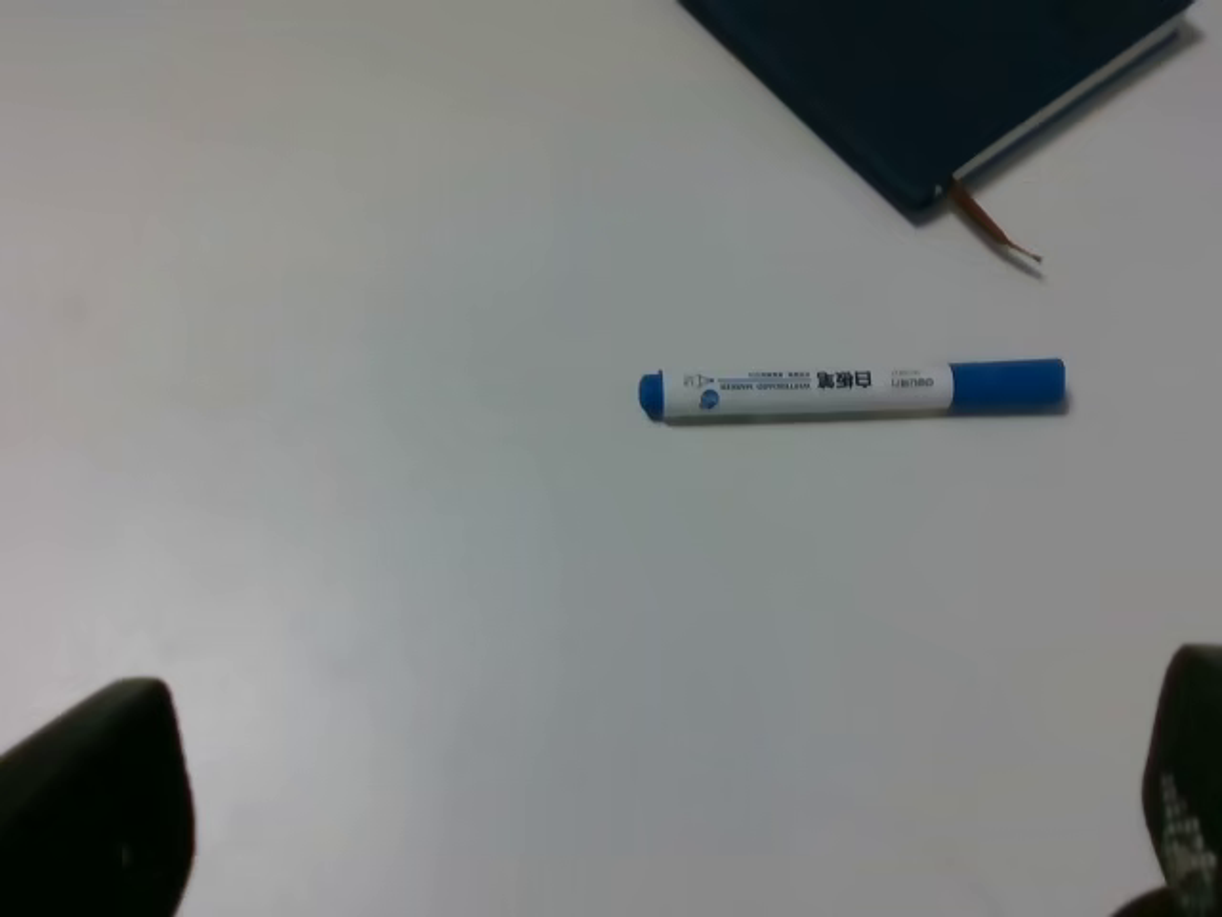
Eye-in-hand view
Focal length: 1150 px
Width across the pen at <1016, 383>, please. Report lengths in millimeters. Looks like 16 mm.
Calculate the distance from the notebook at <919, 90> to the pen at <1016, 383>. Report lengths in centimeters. Roughly 12.4 cm in a straight line.
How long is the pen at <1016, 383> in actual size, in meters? Maybe 0.142 m.
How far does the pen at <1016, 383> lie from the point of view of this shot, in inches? About 15.3 in from the camera.
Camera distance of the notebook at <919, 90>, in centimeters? About 43.7 cm.
